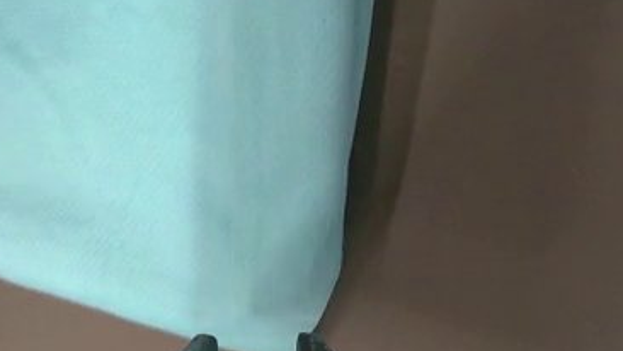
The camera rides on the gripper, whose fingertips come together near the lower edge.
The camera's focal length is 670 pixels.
The teal cloth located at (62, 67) is positioned to the gripper's left.
